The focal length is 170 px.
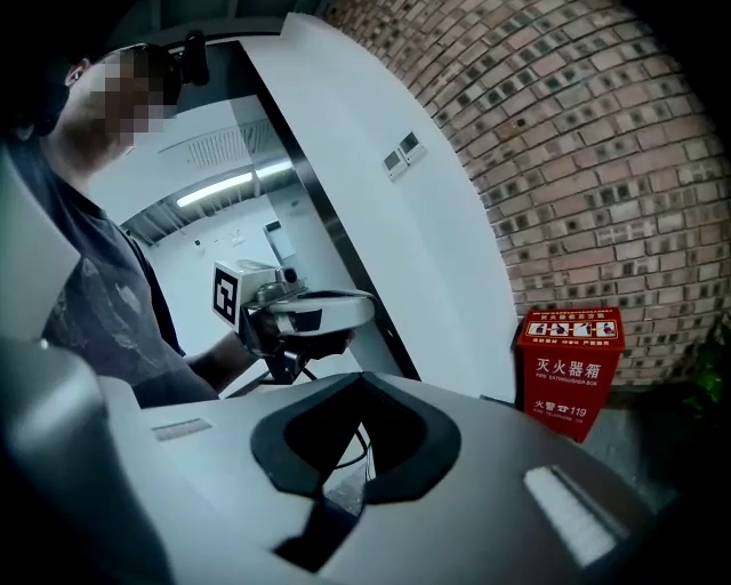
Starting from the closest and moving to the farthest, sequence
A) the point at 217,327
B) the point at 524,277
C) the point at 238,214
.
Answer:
1. the point at 524,277
2. the point at 217,327
3. the point at 238,214

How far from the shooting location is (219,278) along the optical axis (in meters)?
0.160

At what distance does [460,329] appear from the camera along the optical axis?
28.19 inches

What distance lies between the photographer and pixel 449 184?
20.00 inches

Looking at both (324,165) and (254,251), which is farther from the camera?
(254,251)

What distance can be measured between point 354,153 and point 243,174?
8.816 ft

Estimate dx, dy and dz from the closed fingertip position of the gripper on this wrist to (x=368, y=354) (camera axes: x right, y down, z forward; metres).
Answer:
(0.018, 0.221, 0.575)

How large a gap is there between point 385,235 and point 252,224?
354.1 centimetres

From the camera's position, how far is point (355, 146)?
0.528m

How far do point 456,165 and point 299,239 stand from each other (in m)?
0.671

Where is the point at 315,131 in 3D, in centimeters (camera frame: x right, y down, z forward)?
(-16.9, -53.0, 45.4)

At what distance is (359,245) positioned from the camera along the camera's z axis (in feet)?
1.609

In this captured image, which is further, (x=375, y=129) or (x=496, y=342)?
(x=496, y=342)

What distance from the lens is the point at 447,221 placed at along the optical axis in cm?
54.7

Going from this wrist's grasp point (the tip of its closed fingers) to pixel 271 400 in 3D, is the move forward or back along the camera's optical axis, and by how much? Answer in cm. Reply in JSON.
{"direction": "back", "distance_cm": 4.2}

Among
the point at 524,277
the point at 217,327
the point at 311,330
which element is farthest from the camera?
the point at 217,327

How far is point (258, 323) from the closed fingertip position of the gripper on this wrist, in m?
0.121

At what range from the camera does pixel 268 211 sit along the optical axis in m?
3.166

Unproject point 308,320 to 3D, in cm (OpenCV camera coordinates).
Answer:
(-5.4, 3.1, 15.8)

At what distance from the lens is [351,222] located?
19.13 inches

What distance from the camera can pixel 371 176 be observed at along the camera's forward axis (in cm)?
55.2

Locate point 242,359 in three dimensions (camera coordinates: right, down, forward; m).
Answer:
(-0.182, 0.105, 0.213)

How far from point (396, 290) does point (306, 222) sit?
364mm

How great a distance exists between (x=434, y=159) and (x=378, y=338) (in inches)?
23.99

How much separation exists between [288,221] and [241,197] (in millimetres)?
3481

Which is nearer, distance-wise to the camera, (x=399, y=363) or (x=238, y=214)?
(x=399, y=363)

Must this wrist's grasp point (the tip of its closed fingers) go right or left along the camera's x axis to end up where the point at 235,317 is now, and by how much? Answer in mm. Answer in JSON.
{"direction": "left", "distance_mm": 130}
